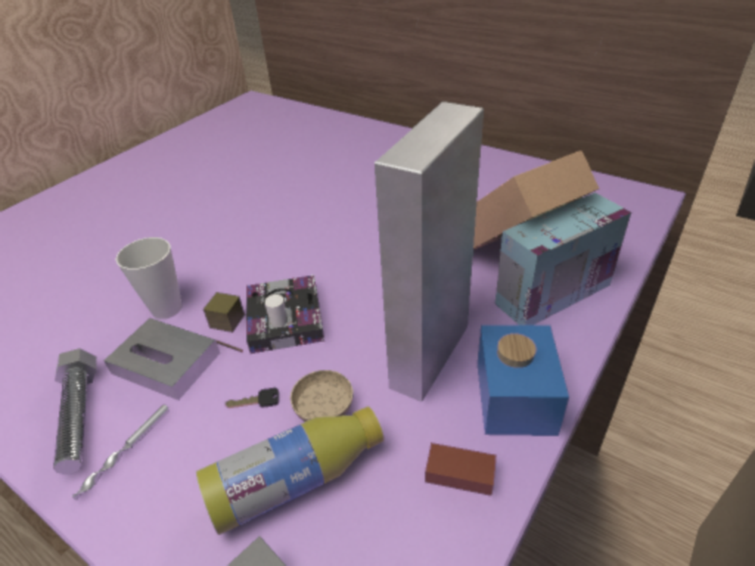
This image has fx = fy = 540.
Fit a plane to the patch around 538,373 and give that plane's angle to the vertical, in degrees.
90
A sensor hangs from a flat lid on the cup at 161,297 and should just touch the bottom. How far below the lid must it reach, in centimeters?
7
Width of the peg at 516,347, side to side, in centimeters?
3
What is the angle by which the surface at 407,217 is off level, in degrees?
90
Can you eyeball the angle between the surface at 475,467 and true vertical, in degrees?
90
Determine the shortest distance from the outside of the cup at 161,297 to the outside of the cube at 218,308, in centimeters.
4
